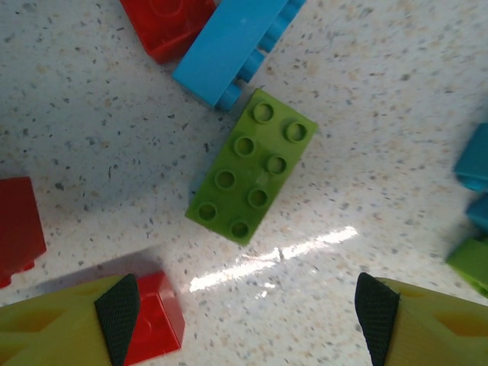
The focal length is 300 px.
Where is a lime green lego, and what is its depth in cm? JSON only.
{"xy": [268, 140], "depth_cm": 12.6}
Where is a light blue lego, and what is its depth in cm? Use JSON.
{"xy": [245, 28], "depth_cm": 10.7}
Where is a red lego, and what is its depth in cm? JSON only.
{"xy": [23, 244], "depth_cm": 13.0}
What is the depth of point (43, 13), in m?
0.129
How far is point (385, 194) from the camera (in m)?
0.155
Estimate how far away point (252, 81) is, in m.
0.140
